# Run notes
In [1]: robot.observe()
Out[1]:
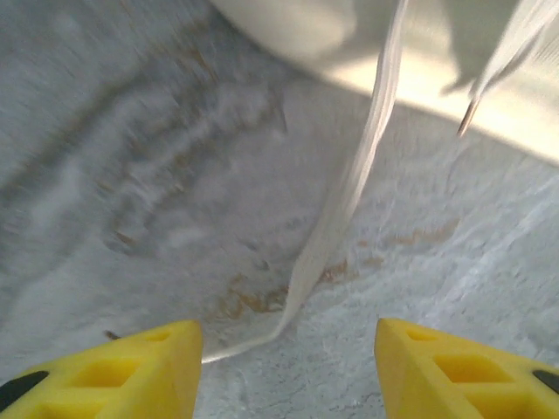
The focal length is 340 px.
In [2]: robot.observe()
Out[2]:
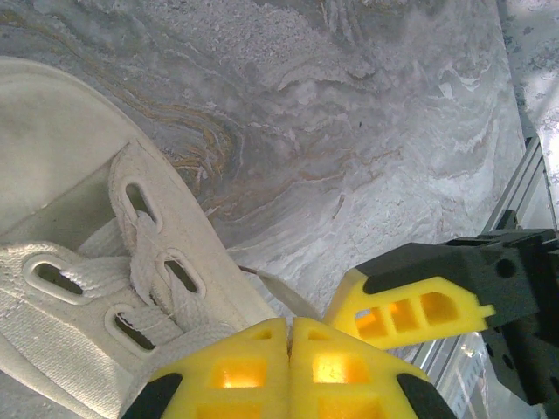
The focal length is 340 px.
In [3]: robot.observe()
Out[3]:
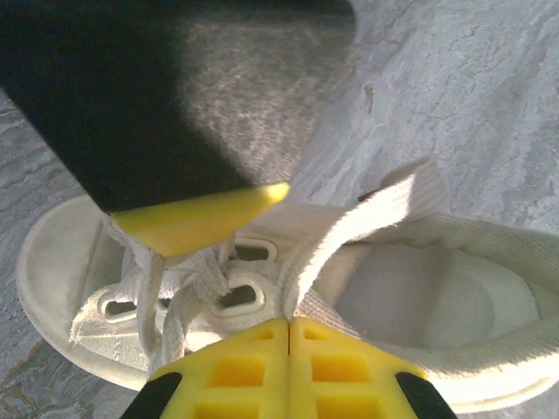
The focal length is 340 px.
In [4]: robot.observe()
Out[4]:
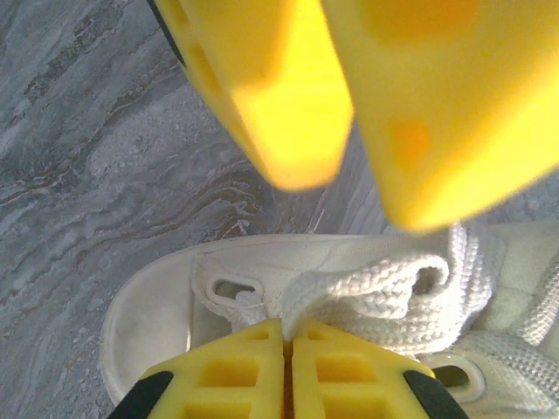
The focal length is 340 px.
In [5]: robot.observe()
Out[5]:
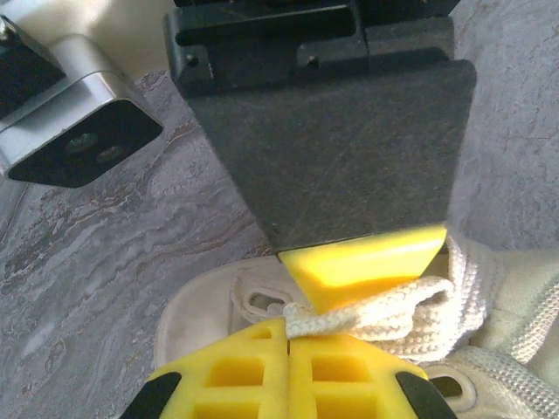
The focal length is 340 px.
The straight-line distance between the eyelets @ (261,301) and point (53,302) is 8.3 inches.
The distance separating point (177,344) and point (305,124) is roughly 5.1 inches.
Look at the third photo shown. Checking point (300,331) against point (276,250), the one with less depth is point (300,331).
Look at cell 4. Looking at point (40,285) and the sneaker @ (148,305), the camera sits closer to the sneaker @ (148,305).
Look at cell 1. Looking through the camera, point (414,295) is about 6.2 inches away.
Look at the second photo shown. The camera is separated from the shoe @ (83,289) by 4.5 inches.
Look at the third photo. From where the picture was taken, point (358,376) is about 2.7 inches away.
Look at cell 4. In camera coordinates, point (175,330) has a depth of 5.1 inches.
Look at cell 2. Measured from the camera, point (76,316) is 4.6 inches away.
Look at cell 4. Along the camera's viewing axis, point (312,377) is 2.5 inches out.
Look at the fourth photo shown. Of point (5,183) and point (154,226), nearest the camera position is point (154,226).
